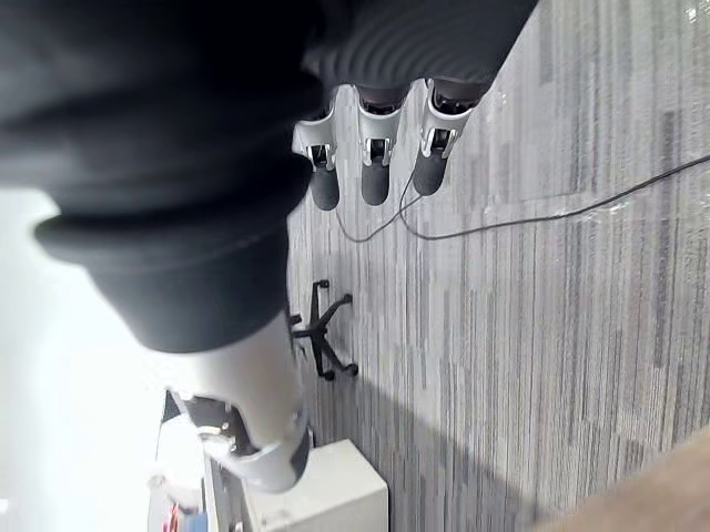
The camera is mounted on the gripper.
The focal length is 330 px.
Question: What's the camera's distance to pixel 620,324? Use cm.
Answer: 62.2 cm

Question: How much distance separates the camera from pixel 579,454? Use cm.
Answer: 70.3 cm

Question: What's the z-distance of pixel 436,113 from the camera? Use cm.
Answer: 12.2 cm

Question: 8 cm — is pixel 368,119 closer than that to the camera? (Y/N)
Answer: N

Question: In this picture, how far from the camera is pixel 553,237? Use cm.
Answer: 73.1 cm

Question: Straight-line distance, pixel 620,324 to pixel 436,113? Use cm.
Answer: 70.5 cm

